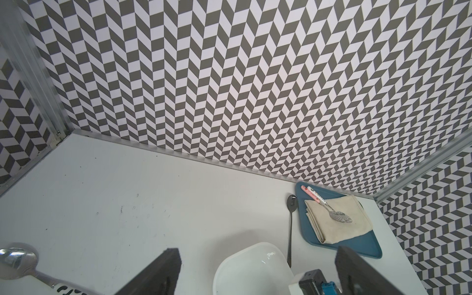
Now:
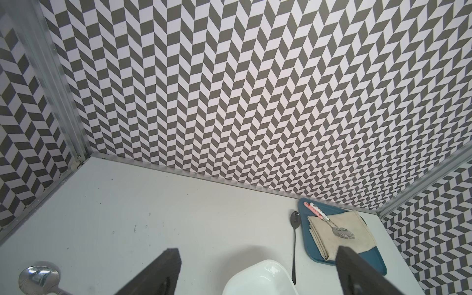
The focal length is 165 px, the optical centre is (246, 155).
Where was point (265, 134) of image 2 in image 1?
[262, 112]
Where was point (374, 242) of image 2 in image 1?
[370, 225]
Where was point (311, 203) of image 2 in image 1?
[309, 187]
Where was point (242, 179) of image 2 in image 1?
[237, 162]
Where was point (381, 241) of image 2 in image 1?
[377, 224]
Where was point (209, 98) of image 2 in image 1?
[200, 69]
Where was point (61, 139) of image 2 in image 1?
[36, 113]
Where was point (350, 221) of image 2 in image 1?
[347, 205]
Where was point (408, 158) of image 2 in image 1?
[411, 142]
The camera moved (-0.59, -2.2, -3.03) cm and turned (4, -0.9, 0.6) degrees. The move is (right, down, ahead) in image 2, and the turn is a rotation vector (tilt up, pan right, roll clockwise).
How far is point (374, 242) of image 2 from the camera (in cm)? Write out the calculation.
In image 1: (370, 225)
Lens distortion: small, but non-square pixels can throw off triangulation
Depth by eye ≈ 60.0 cm
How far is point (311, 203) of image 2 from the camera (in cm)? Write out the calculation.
In image 1: (309, 187)
Lens distortion: small
Corrected for the turn = (309, 187) rotated by (-4, 0.9, -0.6) degrees = (313, 199)
Shift in y = 199 - 203 = -4 px, too small to triangulate
Depth by eye ≈ 62.9 cm
